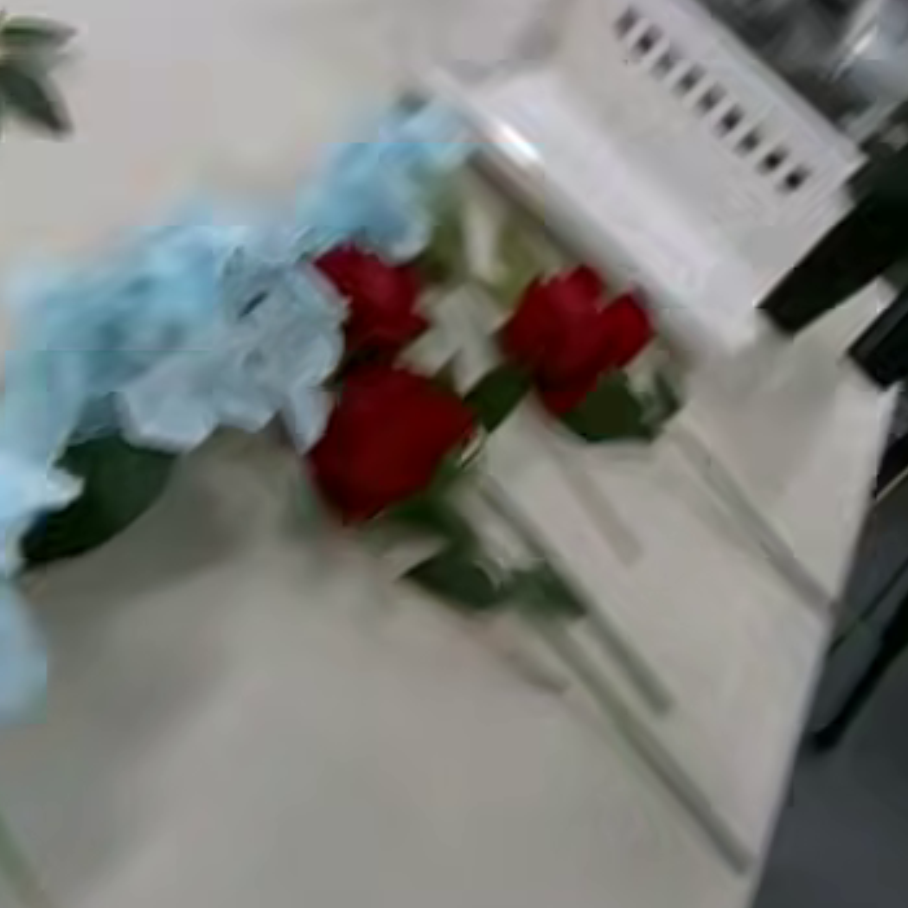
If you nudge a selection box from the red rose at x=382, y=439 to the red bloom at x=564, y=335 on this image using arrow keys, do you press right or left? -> right
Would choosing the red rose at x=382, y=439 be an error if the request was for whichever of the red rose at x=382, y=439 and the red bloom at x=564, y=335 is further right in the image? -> yes
